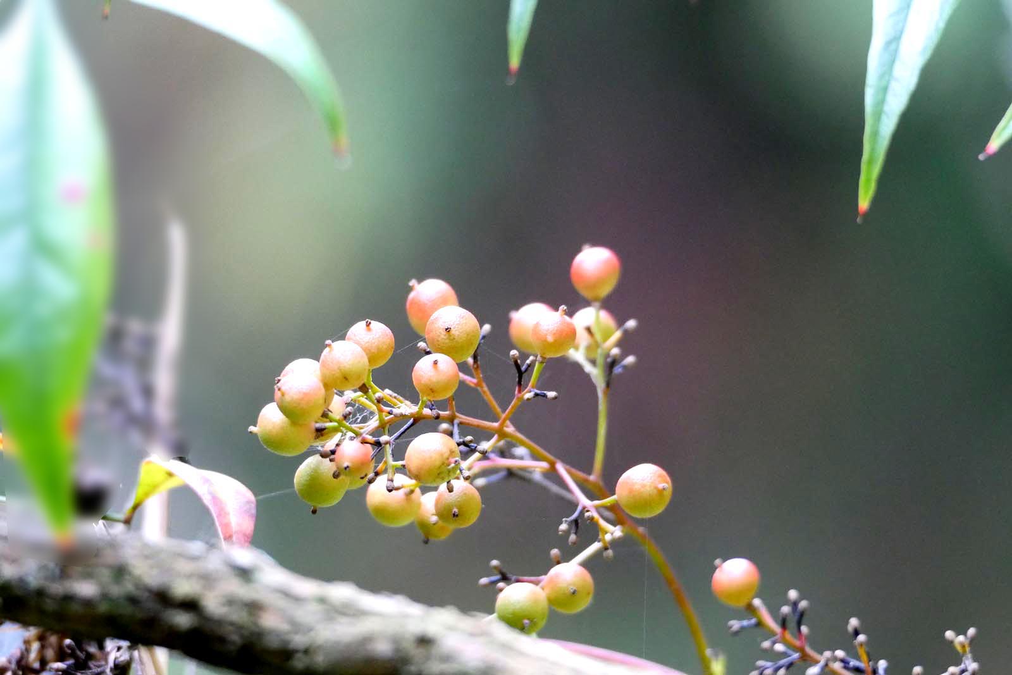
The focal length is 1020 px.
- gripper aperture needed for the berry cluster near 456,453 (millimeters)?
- 57 mm
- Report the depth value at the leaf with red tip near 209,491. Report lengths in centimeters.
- 14.2 cm
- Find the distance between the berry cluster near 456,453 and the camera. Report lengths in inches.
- 5.5 in
